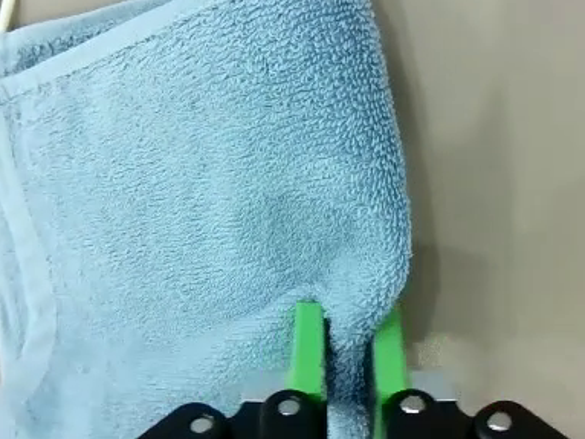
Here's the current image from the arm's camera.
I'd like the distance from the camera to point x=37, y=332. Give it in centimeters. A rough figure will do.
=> approx. 20 cm
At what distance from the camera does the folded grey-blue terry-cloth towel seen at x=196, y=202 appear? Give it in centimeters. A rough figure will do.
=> approx. 16 cm
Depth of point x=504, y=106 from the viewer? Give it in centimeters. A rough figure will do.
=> approx. 13 cm
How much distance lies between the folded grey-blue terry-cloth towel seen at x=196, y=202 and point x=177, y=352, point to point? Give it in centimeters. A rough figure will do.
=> approx. 5 cm
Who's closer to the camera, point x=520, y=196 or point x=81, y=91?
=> point x=520, y=196
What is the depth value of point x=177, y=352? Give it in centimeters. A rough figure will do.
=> approx. 17 cm
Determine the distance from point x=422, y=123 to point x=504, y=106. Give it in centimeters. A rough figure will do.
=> approx. 2 cm
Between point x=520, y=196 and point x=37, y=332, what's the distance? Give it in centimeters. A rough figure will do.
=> approx. 18 cm
